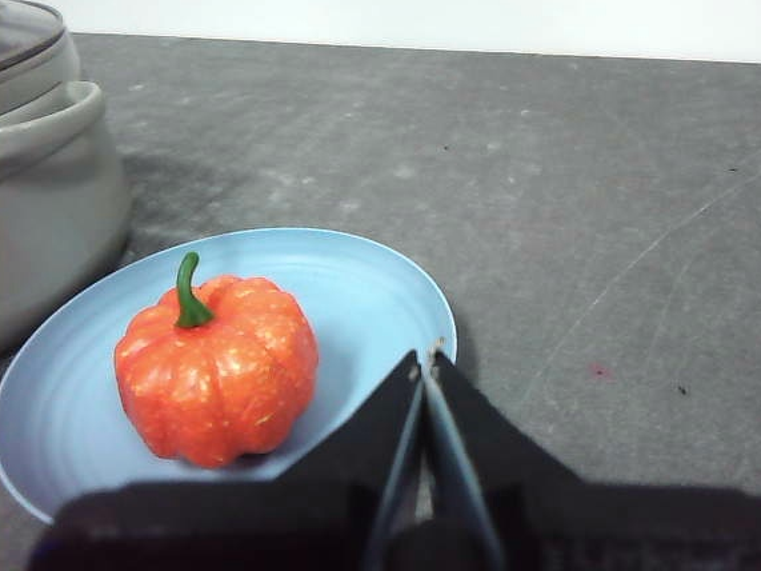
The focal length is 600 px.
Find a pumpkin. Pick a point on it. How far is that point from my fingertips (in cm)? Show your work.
Where the fingertips would meet: pixel (424, 365), depth ~ 13.4 cm
Pumpkin: pixel (219, 367), depth ~ 22.7 cm
Ahead = object depth - fingertip depth = 22.7 - 13.4 = 9.3 cm
Right of the fingertips ~ -7.7 cm
Down from the fingertips ~ 1.9 cm
Total distance = sqrt(ahead**2 + right**2 + down**2) = sqrt(9.3**2 + (-7.7)**2 + 1.9**2) = 12.2 cm
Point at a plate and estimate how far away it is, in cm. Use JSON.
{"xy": [347, 291], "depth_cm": 34.0}
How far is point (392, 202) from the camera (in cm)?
43.6
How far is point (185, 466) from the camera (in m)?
0.249
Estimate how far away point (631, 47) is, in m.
0.703
